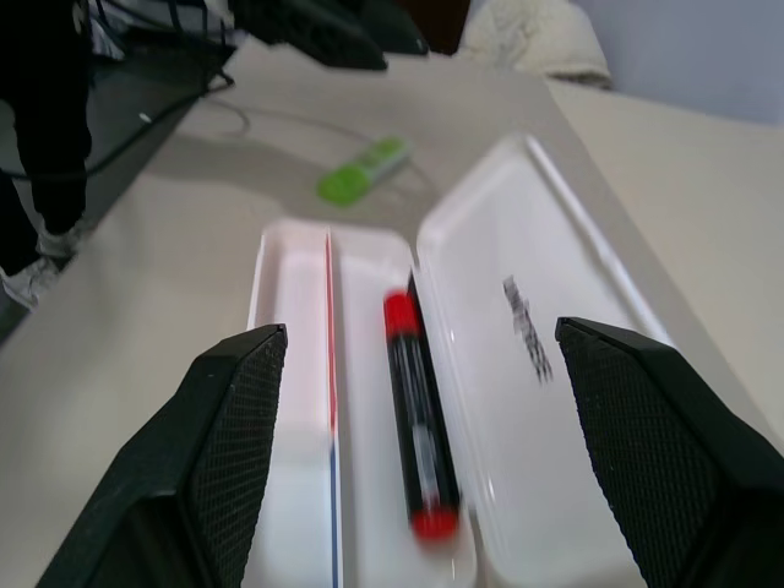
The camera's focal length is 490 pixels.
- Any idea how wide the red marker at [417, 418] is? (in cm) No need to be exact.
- Around 2cm
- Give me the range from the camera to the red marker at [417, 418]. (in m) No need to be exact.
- Around 0.20m
